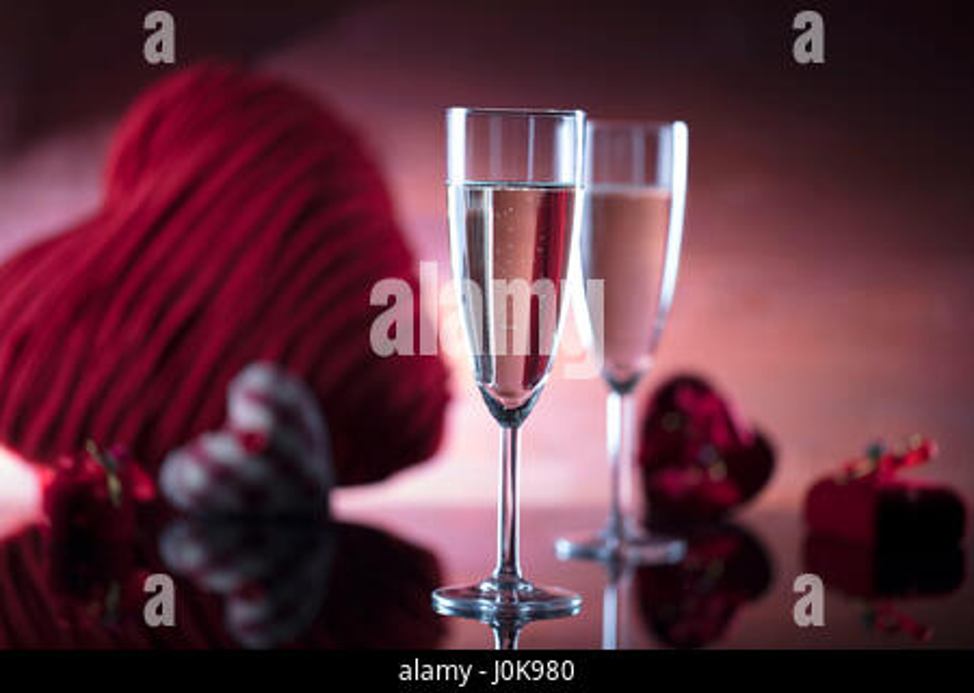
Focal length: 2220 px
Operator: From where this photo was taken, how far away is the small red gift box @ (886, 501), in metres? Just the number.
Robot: 1.090
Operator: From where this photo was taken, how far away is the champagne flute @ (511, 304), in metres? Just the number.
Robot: 0.885
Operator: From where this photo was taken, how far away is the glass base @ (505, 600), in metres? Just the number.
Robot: 0.896
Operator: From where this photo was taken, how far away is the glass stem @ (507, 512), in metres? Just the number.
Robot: 0.907
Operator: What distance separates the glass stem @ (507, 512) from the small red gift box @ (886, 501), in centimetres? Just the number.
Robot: 26.2
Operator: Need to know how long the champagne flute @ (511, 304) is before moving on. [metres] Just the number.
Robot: 0.200
